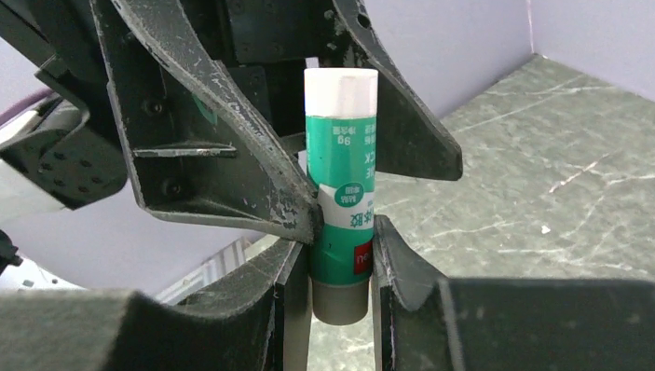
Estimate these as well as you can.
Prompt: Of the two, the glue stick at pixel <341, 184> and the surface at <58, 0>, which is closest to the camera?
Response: The glue stick at pixel <341, 184>

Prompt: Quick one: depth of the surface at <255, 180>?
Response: Roughly 4.8 inches

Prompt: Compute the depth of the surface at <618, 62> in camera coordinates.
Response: Roughly 23.8 inches

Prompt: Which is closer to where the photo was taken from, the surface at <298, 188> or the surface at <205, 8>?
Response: The surface at <298, 188>

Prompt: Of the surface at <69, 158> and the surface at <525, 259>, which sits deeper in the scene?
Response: The surface at <525, 259>

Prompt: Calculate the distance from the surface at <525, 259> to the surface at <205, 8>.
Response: Roughly 19.6 inches

